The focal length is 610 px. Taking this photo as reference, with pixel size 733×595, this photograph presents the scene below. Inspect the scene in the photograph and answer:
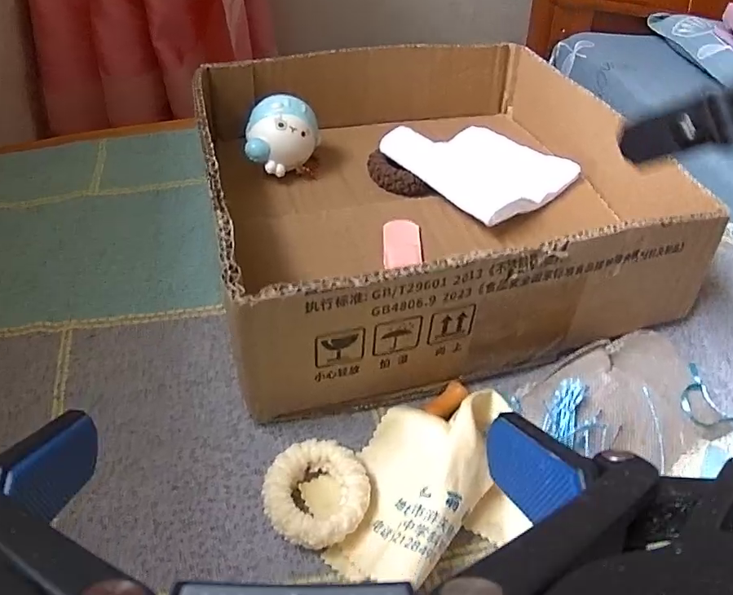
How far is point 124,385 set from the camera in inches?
10.57

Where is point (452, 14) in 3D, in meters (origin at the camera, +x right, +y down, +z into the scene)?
(0.197, -0.603, 1.200)

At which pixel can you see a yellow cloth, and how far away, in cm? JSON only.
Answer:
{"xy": [430, 485], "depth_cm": 21.2}

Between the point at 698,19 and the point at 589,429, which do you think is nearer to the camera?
the point at 589,429

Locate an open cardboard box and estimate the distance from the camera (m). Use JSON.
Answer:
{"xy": [463, 289], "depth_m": 0.239}

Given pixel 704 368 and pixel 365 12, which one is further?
pixel 365 12

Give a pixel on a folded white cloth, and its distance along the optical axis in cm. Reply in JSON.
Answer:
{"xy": [487, 175], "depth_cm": 35.8}

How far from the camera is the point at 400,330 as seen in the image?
0.244 m

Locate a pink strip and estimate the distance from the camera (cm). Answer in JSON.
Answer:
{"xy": [402, 244], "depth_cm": 32.9}

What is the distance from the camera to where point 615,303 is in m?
0.282

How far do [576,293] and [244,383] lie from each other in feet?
0.495

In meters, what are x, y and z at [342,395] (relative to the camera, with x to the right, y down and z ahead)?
(-0.010, 0.043, 0.262)

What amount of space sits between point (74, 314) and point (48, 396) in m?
0.057

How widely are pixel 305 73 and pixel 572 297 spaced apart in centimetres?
25.4

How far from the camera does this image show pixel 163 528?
0.219 meters

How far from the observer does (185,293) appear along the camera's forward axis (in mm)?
319

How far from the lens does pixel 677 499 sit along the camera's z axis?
0.280 ft

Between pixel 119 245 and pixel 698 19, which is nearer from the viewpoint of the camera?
pixel 119 245

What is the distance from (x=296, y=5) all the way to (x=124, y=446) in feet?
3.466

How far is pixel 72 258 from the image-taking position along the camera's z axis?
0.331 meters

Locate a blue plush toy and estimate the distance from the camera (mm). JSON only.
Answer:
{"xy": [281, 134], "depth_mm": 358}

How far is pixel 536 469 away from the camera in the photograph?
0.112 m

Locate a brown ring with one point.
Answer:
[394,179]
